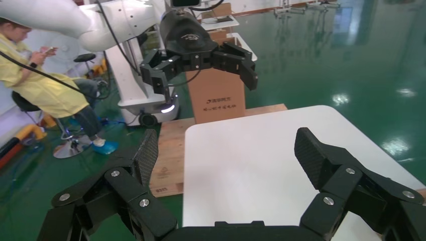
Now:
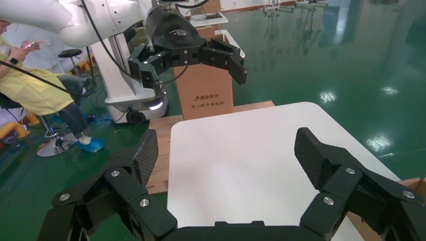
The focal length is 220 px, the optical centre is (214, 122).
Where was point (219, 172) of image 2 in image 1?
[233, 176]
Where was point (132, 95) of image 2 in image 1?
[144, 98]
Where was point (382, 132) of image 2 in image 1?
[399, 136]
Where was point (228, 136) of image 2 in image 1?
[241, 139]
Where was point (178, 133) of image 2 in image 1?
[192, 137]
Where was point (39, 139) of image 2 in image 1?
[56, 141]
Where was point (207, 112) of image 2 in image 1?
[218, 115]
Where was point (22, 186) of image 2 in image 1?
[40, 186]
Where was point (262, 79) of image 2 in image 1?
[274, 82]
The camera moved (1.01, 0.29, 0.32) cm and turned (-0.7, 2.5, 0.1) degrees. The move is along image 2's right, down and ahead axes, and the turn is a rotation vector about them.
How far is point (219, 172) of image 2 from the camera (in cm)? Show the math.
Match in image 1: (233, 176)
Lens distortion: small
Without the rotation = (233, 176) rotated by (0.7, -2.5, -0.1) degrees = (223, 173)
Parallax in x = 223 − 219 = 4 px, too small to triangulate
Depth by eye ≈ 58.3 cm
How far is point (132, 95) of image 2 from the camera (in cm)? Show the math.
Match in image 1: (144, 98)
Lens distortion: small
Without the rotation = (144, 98) rotated by (0.7, -2.5, -0.1) degrees = (133, 95)
Parallax in x = 133 − 132 = 1 px, too small to triangulate
Depth by eye ≈ 185.5 cm
